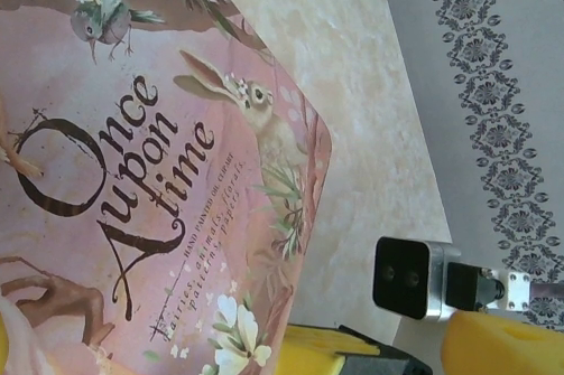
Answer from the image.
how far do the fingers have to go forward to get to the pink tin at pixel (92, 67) 2.7 in
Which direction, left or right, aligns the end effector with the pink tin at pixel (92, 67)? Left
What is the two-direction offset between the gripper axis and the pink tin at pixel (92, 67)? Left: 1.6 in, up: 1.6 in
